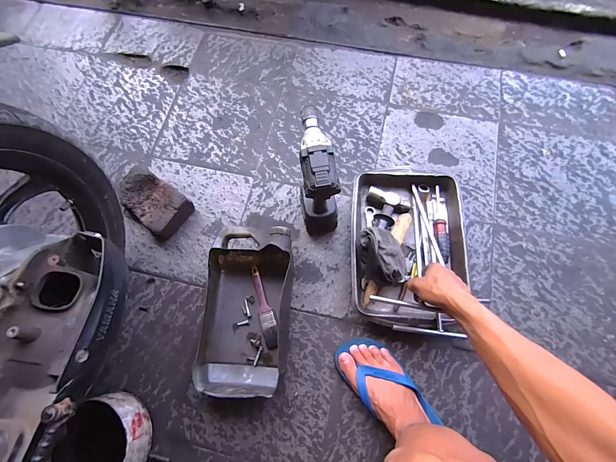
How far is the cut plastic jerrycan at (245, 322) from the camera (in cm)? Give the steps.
Edge pixels: (257, 229), (234, 398)
True size across the view ≈ 36.2 cm
Size in the image = √((257 - 234)² + (398 - 229)²) = 171 px
Focal length ≈ 300 px
Distance = focal length · true size / size in the image = 300 · 36.2 / 171 = 63.5 cm
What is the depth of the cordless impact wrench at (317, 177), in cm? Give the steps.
Edge pixels: (313, 106), (318, 234)
True size across the view ≈ 27.0 cm
Size in the image = √((318 - 313)² + (234 - 106)²) = 128 px
Distance = focal length · true size / size in the image = 300 · 27.0 / 128 = 63.3 cm
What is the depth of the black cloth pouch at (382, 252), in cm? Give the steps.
Edge pixels: (382, 228), (382, 285)
True size across the view ≈ 12.2 cm
Size in the image = 285 - 228 = 57 px
Distance = focal length · true size / size in the image = 300 · 12.2 / 57 = 64.2 cm
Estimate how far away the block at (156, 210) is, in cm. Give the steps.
Edge pixels: (125, 177), (181, 226)
True size across the view ≈ 18.4 cm
Size in the image = √((181 - 125)² + (226 - 177)²) = 74 px
Distance = focal length · true size / size in the image = 300 · 18.4 / 74 = 74.6 cm
